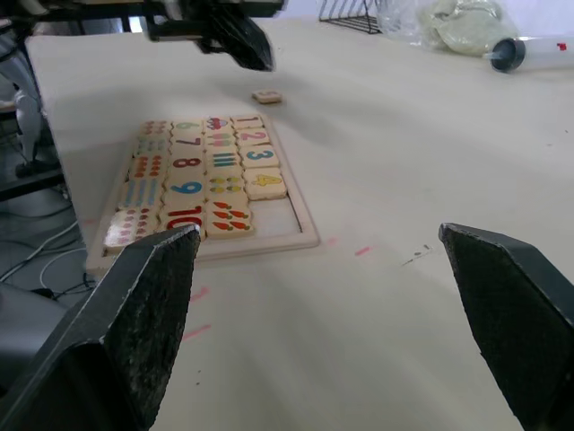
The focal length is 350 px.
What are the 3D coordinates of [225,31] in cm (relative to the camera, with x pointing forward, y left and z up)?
(28.7, 5.1, 14.9)

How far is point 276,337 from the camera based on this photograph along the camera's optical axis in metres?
0.16

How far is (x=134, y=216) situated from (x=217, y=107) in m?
0.21

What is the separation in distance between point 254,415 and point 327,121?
298mm

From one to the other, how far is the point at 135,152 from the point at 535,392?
0.31 meters

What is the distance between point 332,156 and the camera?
305 mm

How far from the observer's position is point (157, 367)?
0.07 metres

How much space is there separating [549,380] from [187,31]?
12.57 inches

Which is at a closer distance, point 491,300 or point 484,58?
point 491,300

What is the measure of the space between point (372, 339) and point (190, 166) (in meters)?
0.19

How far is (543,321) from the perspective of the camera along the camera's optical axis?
63 mm

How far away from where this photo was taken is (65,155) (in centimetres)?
29.6

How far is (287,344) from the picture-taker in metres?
0.16

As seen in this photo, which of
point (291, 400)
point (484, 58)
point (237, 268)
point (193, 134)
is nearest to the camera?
point (291, 400)

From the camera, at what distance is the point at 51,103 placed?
0.39m

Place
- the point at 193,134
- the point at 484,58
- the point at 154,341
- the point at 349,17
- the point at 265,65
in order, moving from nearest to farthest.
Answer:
the point at 154,341, the point at 265,65, the point at 193,134, the point at 484,58, the point at 349,17

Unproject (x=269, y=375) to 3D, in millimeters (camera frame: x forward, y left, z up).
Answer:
(145, 8, -66)

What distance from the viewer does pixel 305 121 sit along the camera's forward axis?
366 millimetres

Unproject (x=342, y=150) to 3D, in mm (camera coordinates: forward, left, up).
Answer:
(316, -48, 57)

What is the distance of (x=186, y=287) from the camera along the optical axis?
9.3 centimetres

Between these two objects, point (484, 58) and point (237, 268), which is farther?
point (484, 58)

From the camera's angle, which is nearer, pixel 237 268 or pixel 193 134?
pixel 237 268

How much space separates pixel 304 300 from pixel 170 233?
0.10 metres
